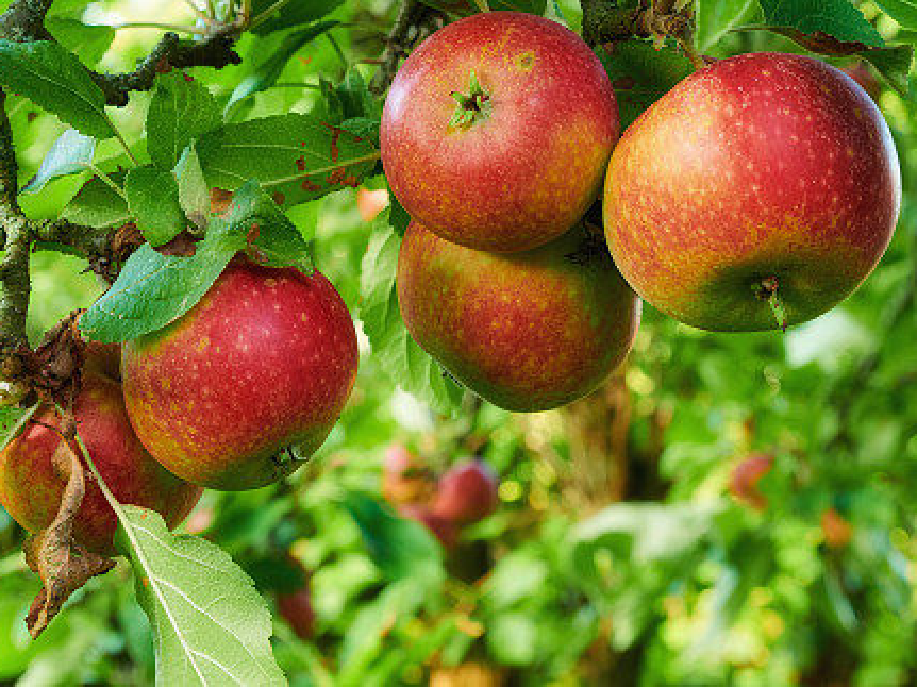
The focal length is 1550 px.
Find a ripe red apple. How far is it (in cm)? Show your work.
Pixel: (754, 194)
Opposite edges: (615, 262), (886, 128)
Size in the image = sqrt((886 - 615)^2 + (262 - 128)^2) = 302 px
Actual size: about 7.7 cm
Distance = focal length * actual size / size in the image = 1550 * 7.7 / 302 = 39.5 cm
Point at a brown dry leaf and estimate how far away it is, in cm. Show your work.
Pixel: (62, 547)
Opposite edges: (39, 634), (67, 424)
Size in the image = sqrt((67 - 39)^2 + (634 - 424)^2) = 212 px
Actual size: about 5.4 cm
Distance = focal length * actual size / size in the image = 1550 * 5.4 / 212 = 39.5 cm
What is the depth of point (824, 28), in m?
0.42
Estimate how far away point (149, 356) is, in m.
0.41
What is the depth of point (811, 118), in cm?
39.0
